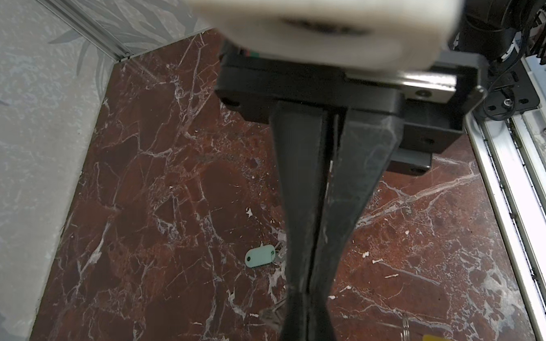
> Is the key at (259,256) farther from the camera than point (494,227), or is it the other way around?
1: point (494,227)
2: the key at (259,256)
2
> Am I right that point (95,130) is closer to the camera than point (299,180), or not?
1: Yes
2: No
2
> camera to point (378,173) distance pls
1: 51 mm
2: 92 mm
2
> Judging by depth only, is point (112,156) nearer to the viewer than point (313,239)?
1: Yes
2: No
2
